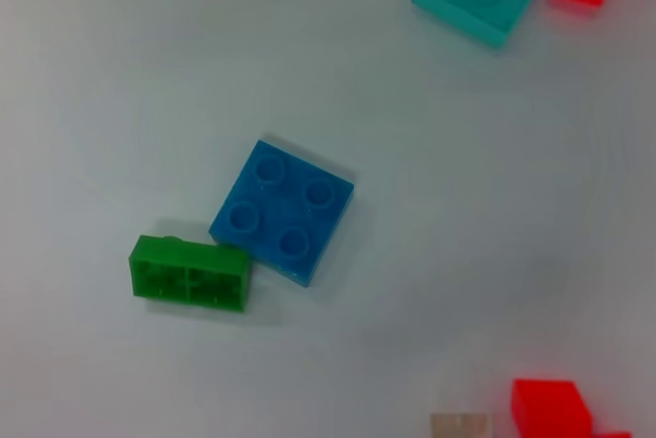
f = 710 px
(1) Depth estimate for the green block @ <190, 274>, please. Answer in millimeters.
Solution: 192 millimeters
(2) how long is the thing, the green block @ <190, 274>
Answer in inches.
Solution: 1.3 inches
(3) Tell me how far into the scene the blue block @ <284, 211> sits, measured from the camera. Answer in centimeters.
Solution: 19.6 centimeters
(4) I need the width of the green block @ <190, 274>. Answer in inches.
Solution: 0.7 inches
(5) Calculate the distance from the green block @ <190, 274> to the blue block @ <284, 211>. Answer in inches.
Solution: 1.2 inches
